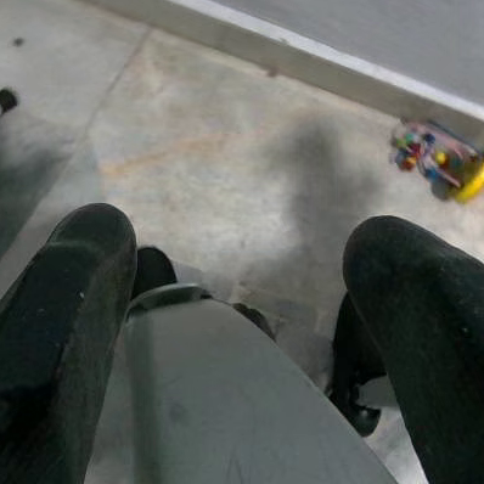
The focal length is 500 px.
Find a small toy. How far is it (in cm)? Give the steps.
Position in the image: (457, 168)
Endpoints: (431, 187), (452, 134)
Apparent size = sqrt((452 - 431)**2 + (187 - 134)**2) = 57 px
Physical size ~ 8.1 cm
Depth = focal length * physical size / apparent size = 500 * 8.1 / 57 = 71.1 cm
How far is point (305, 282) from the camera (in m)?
0.656
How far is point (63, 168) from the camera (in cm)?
63.9
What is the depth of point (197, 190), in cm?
65.5
